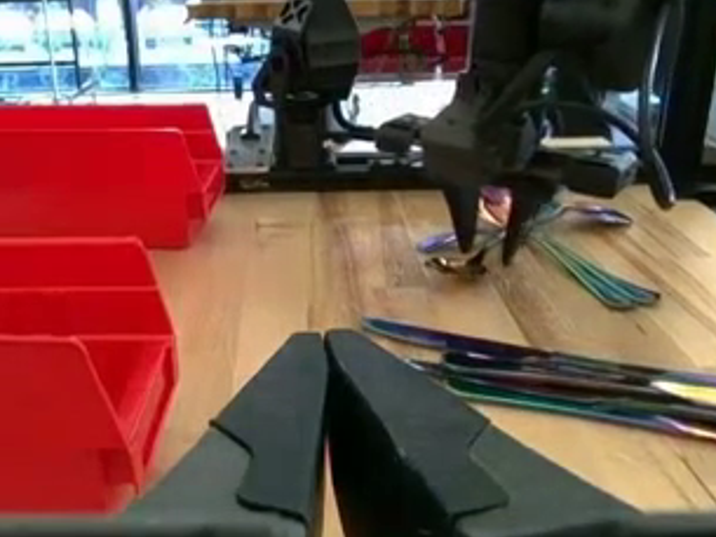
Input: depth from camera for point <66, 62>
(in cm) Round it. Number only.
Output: 356
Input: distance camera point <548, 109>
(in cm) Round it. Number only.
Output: 51
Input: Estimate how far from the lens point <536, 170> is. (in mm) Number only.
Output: 547
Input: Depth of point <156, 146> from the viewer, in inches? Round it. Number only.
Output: 24
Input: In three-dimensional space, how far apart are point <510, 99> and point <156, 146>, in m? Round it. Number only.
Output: 0.28
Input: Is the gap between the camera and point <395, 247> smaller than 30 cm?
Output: no
